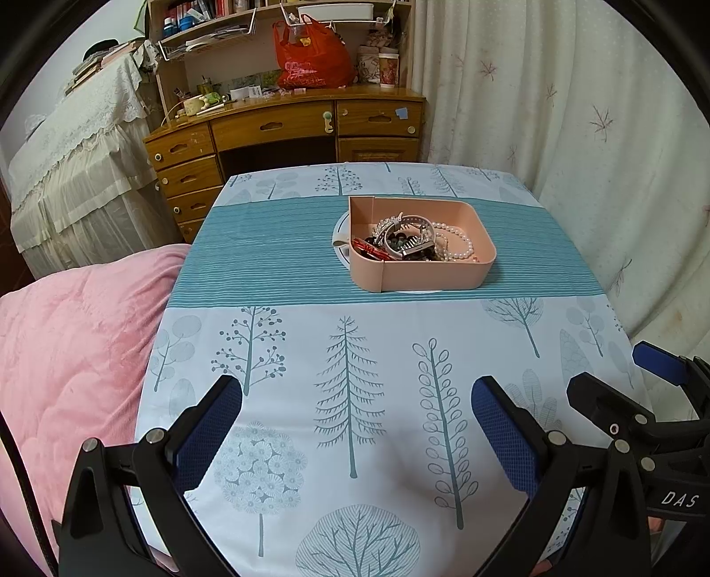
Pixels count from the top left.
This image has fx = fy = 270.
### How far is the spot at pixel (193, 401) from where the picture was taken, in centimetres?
23.0

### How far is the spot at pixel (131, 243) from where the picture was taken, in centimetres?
101.6

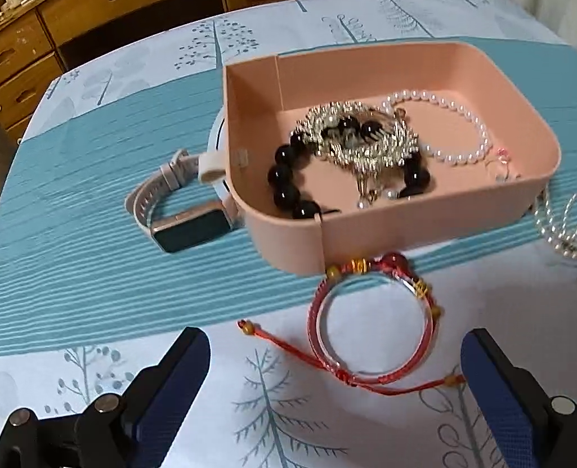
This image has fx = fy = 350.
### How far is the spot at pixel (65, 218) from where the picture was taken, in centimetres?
21.9

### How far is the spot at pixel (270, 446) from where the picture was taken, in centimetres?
13.3

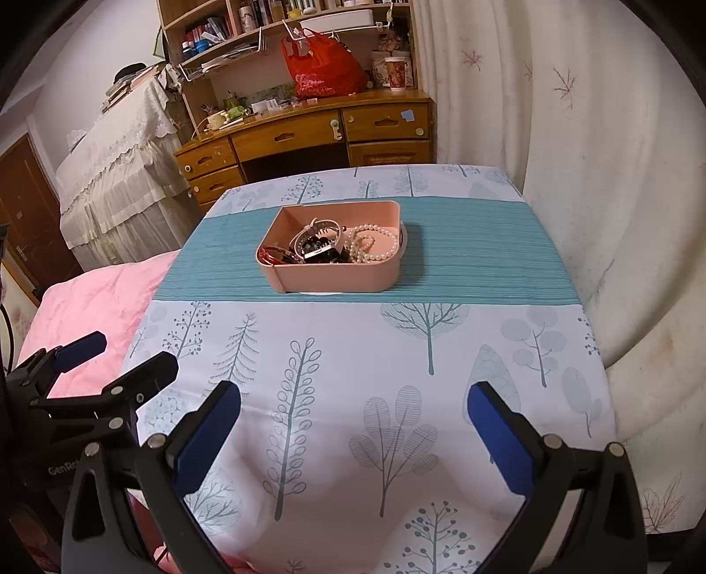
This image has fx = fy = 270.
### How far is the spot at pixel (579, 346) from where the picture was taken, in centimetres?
22.2

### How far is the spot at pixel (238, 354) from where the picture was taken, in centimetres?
28.8

